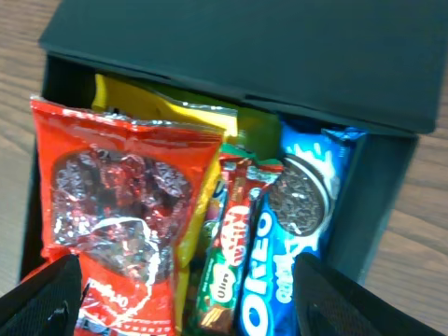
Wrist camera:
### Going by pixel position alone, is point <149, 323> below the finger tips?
yes

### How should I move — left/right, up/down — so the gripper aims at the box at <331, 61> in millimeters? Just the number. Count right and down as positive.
(66, -58)

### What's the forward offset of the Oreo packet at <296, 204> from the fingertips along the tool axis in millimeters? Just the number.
81

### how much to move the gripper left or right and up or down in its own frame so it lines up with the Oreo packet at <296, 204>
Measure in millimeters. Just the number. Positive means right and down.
(66, 23)

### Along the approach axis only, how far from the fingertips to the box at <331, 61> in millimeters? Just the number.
71

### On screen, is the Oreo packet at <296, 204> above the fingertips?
yes

